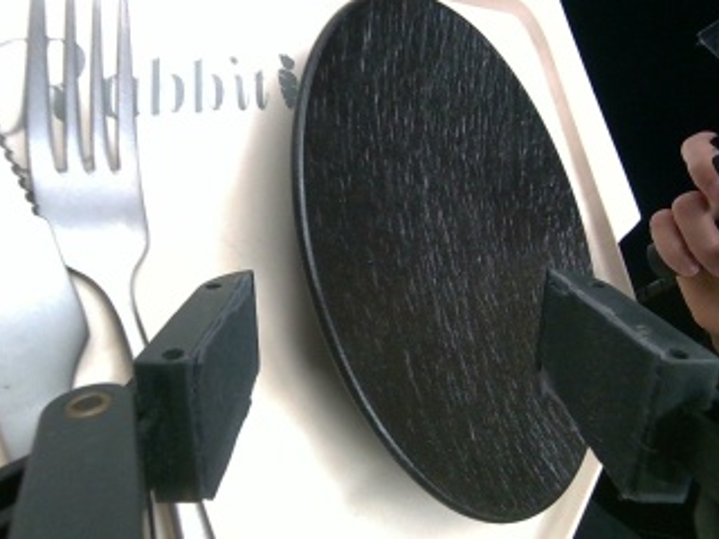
(1) For this image, is the camera closer to the fork at (93,169) or not, when compared with the spot at pixel (407,371)?
a. Yes
b. No
Solution: a
(2) Using depth, how far is the spot at pixel (302,304) from the fork at (93,169)?
a. 2.7 in
b. 0.7 in
c. 1.3 in
d. 5.5 in
Solution: a
(3) Estimate depth: the spot at pixel (39,378).
a. 2.8 in
b. 5.5 in
c. 4.0 in
Solution: c
(4) Report the depth value at the spot at pixel (508,340).
a. 8.6 in
b. 13.5 in
Solution: a
(5) Could you figure out which of the spot at pixel (302,304) and the spot at pixel (189,227) is farther away?
a. the spot at pixel (189,227)
b. the spot at pixel (302,304)
Solution: b
